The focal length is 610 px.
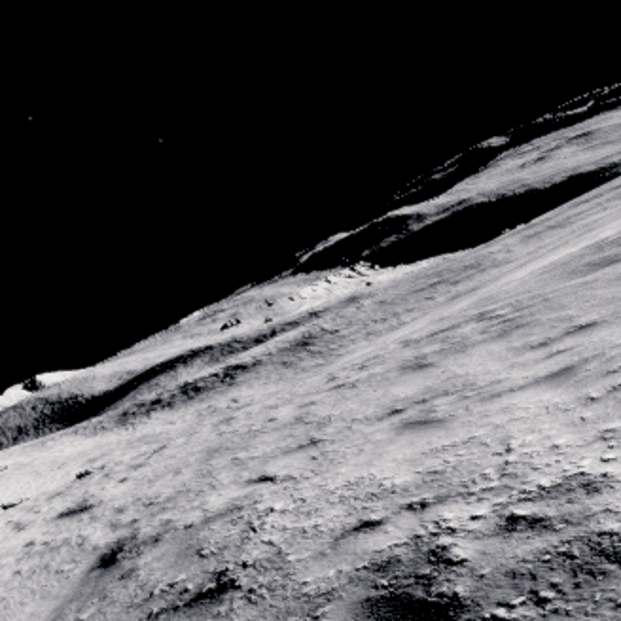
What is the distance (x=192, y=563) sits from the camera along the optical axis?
19.1 feet

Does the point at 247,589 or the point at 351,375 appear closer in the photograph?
the point at 247,589

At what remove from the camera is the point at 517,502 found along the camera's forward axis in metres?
3.57

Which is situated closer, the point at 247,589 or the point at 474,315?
the point at 247,589

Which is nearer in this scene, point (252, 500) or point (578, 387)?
point (578, 387)

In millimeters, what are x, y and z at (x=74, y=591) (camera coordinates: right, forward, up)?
(-2624, 7336, -3114)

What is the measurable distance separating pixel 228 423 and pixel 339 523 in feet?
40.1

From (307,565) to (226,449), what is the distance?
7343 millimetres

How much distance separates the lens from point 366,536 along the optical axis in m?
4.18

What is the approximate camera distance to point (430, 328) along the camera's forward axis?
17442 mm

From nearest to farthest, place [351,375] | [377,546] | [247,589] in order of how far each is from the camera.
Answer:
[377,546]
[247,589]
[351,375]

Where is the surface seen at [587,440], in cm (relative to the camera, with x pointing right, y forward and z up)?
(185, 404, -84)

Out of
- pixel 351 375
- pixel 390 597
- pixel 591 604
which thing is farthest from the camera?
pixel 351 375

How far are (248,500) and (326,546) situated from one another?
9.34 feet

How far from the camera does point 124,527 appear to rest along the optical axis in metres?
9.13

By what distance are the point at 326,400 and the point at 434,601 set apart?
8718 millimetres

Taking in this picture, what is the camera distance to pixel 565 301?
1053 cm

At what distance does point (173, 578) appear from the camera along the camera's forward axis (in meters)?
5.73

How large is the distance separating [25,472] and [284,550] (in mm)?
49222

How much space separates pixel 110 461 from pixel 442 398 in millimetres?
34874

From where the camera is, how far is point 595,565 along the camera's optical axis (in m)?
2.61

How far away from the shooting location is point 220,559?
546 cm

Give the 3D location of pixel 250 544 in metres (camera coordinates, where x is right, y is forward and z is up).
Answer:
(-0.48, 5.37, -1.94)
